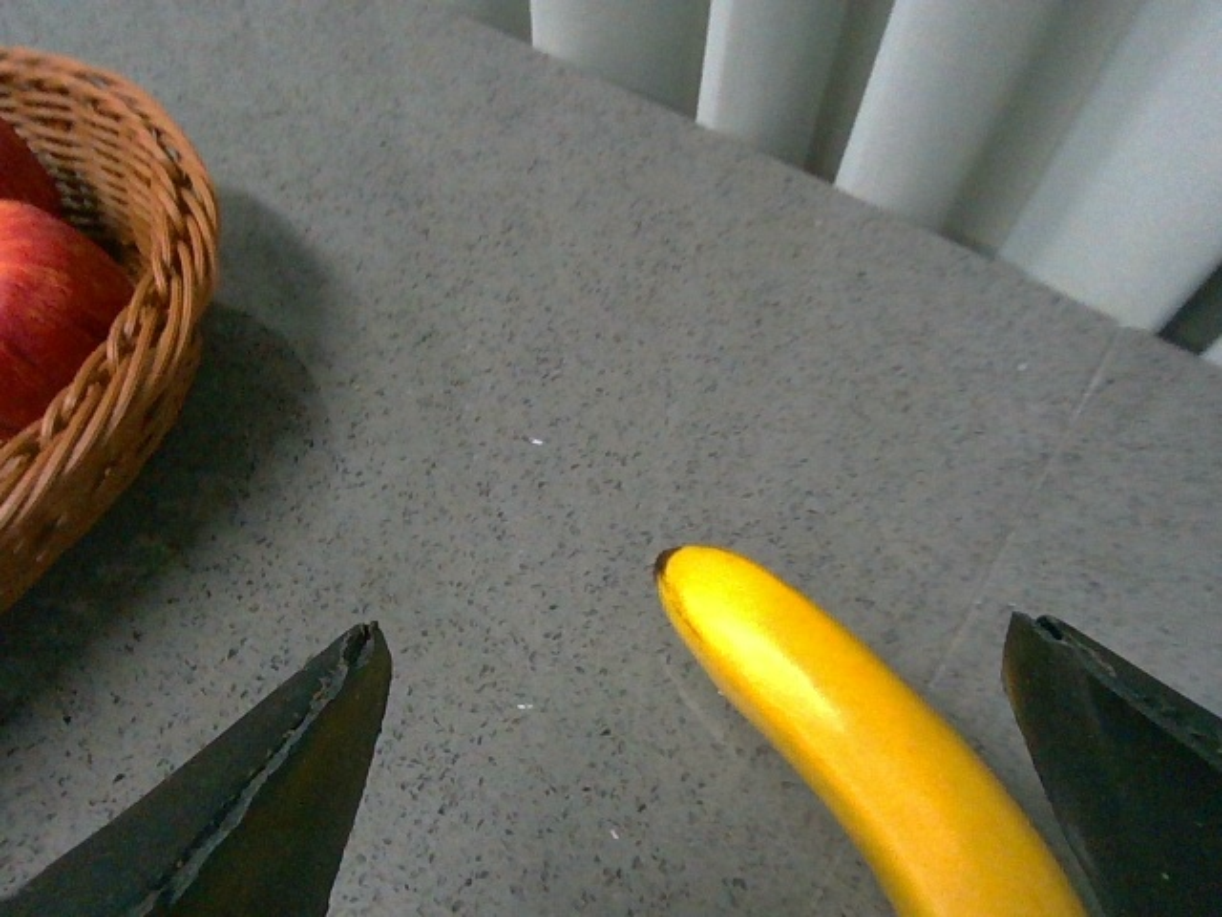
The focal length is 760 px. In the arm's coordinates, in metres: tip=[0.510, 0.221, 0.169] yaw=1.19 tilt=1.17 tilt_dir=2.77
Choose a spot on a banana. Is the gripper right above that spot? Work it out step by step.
Banana: at (948, 845)
Going straight down, the gripper lands at: (636, 842)
Offset right in the image ≈ 0.069 m
Offset up in the image ≈ -0.007 m
Image right, in the arm's axes = (cos(yaw), sin(yaw)) = (cos(1.19), sin(1.19)) = (0.372, 0.928)
Image up, in the arm's axes = (-sin(yaw), cos(yaw)) = (-0.928, 0.372)
Move = offset right × image right + offset up × image up = 0.069 × (0.372, 0.928) + (-0.007) × (-0.928, 0.372) = (0.032, 0.061) m
Goal = tip + move = (0.510, 0.221) + (0.032, 0.061) = (0.542, 0.282) m
Distance to move = √(0.032² + 0.061²) = 0.069 m
Lined up (within 0.02 m)? 0.069 ≥ 0.02, so no
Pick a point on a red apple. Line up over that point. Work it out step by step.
Red apple: at (65, 287)
Going straight down, the gripper lands at: (636, 842)
Offset right in the image ≈ -0.173 m
Offset up in the image ≈ 0.133 m
Image right, in the arm's axes = (cos(yaw), sin(yaw)) = (cos(1.19), sin(1.19)) = (0.372, 0.928)
Image up, in the arm's axes = (-sin(yaw), cos(yaw)) = (-0.928, 0.372)
Move = offset right × image right + offset up × image up = -0.173 × (0.372, 0.928) + 0.133 × (-0.928, 0.372) = (-0.188, -0.111) m
Goal = tip + move = (0.510, 0.221) + (-0.188, -0.111) = (0.322, 0.110) m
Distance to move = √((-0.188)² + (-0.111)²) = 0.218 m
Lined up already (within 0.02 m)? 0.218 ≥ 0.02, so no
